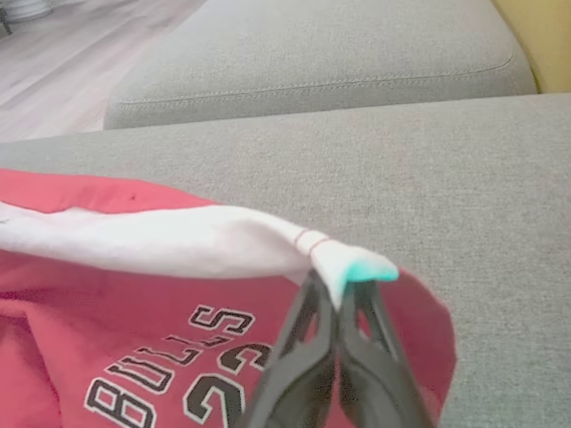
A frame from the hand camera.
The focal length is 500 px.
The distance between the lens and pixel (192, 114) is 63 centimeters.
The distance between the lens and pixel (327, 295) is 9 centimeters.
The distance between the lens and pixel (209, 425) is 14 centimeters.
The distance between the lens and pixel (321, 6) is 73 centimeters.
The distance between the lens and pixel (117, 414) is 15 centimeters.
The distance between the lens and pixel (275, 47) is 65 centimeters.
